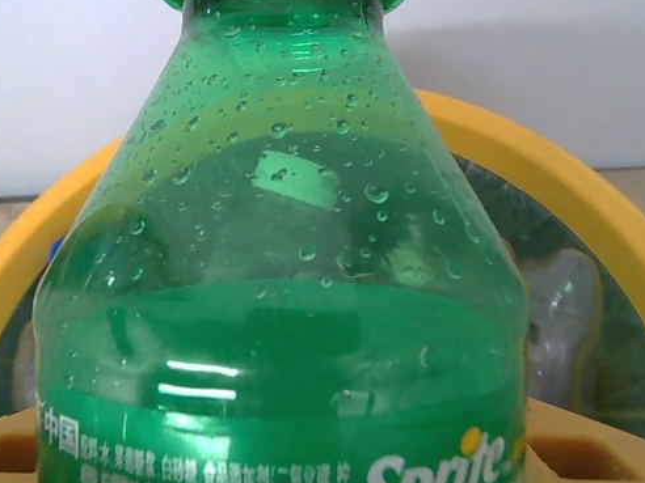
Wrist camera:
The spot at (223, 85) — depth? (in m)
0.065 m
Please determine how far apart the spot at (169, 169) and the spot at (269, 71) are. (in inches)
0.7 in
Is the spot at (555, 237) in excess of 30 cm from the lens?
No
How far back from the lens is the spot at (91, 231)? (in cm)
5.9 cm
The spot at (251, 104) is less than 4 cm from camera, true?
No
